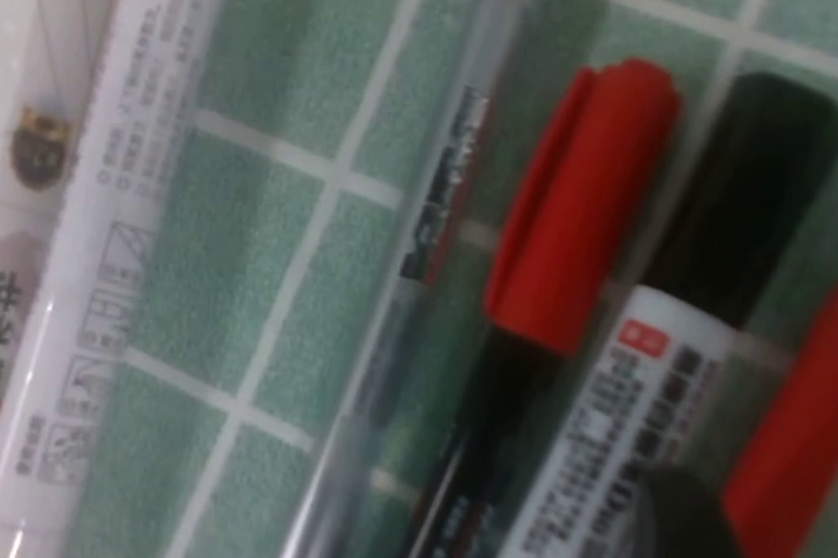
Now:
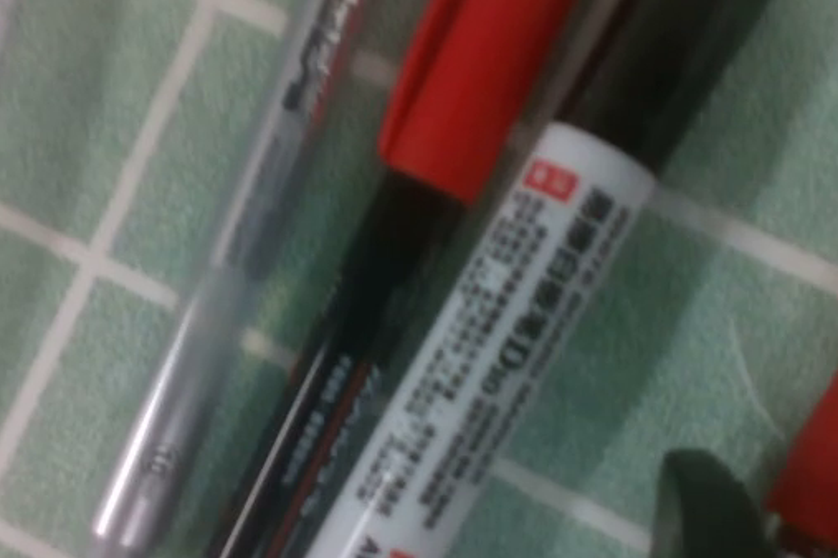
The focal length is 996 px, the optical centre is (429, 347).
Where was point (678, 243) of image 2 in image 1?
[761, 381]
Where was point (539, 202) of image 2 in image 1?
[634, 358]
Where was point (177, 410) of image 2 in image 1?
[314, 540]
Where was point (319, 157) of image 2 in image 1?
[432, 313]
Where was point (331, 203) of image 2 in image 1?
[443, 353]
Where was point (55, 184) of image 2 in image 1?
[206, 343]
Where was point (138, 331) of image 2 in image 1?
[278, 469]
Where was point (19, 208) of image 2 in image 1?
[176, 366]
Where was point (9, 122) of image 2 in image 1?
[167, 293]
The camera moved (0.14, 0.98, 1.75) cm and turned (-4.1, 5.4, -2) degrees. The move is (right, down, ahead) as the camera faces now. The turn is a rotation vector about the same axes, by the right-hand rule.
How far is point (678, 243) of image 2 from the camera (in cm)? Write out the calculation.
Same point in image 1: (761, 381)
Lens distortion: small
Corrected for the turn = (761, 381) rotated by (4.1, -5.4, 2) degrees = (659, 319)
Shift in y = 319 - 243 = 76 px
Pixels from centre = 319 - 347 = -28 px
Depth = (focal length × move down - pixels from centre × move ahead) / shift = (996 × 0.98 - (-28) × 1.75) / 76 = (976.08 - (-49)) / 76 = 1025.08 / 76 = 13.5 cm
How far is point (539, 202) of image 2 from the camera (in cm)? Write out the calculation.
Same point in image 1: (634, 358)
Lens distortion: small
Corrected for the turn = (634, 358) rotated by (4.1, -5.4, 2) degrees = (539, 292)
Shift in y = 292 - 202 = 90 px
Pixels from centre = 292 - 347 = -55 px
Depth = (focal length × move down - pixels from centre × move ahead) / shift = (996 × 0.98 - (-55) × 1.75) / 90 = (976.08 - (-96.25)) / 90 = 1072.33 / 90 = 11.9 cm
